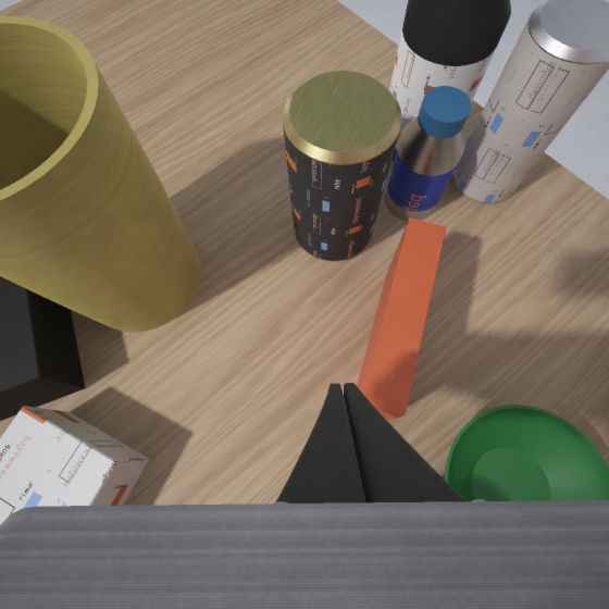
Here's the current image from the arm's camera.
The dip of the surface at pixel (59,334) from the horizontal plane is 90 deg.
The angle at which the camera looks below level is 70 deg.
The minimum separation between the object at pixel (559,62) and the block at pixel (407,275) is 9.1 centimeters.
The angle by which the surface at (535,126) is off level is 90 deg.
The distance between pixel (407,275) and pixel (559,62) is 14.0 centimeters.
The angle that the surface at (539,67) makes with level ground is 90 deg.
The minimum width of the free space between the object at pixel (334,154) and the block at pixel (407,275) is 2.6 centimeters.
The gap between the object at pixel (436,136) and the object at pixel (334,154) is 1.7 centimeters.
